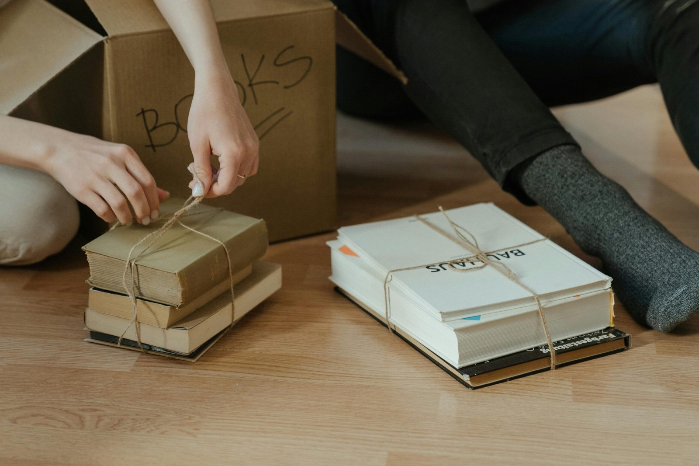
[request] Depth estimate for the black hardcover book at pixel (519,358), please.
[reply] 1.096 m.
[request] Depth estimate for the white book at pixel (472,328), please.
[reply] 1.069 m.
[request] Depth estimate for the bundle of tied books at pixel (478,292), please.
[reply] 1.107 m.
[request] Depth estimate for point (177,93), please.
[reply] 1.253 m.
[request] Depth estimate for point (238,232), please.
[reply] 1.146 m.
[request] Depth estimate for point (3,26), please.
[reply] 1.233 m.
